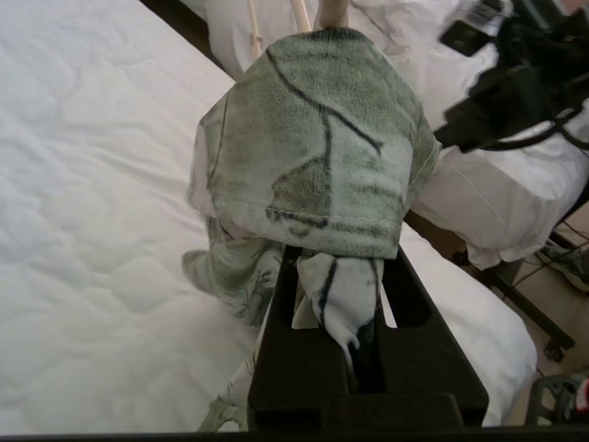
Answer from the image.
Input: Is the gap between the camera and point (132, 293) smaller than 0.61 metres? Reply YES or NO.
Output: YES.
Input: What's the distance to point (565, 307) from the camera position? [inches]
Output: 62
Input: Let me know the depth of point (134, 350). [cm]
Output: 40
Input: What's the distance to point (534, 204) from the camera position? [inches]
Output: 39
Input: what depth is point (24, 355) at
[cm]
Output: 37
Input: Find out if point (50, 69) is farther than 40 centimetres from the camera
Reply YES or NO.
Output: YES.
